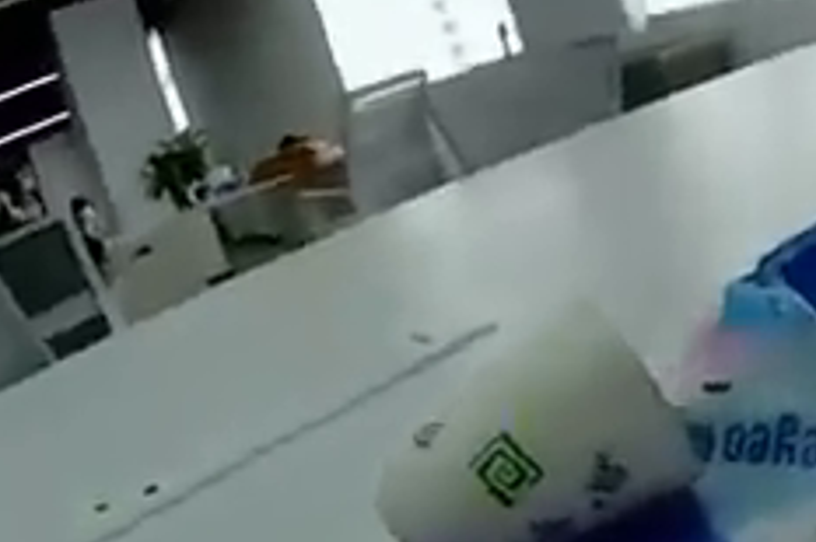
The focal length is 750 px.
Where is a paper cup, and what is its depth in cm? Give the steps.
Position in the image: (562, 435)
Endpoints: (389, 530), (652, 382)
Size in the image = √((652 - 389)² + (530 - 382)²) = 302 px
True size ≈ 8.3 cm
Depth = focal length · true size / size in the image = 750 · 8.3 / 302 = 20.6 cm
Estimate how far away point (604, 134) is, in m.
1.126
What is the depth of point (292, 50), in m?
4.896
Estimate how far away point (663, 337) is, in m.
0.375
